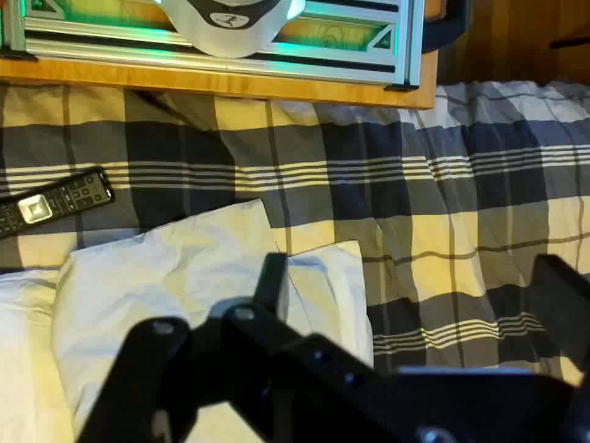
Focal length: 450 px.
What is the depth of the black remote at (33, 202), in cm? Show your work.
Actual size ≈ 4.6 cm
Endpoints: (29, 191), (40, 223)
Size in the image = √((40 - 29)² + (223 - 191)²) = 34 px
Depth = focal length × actual size / size in the image = 450 × 4.6 / 34 = 60.9 cm
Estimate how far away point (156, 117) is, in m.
0.68
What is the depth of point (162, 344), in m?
0.10
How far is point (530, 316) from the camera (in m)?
0.82
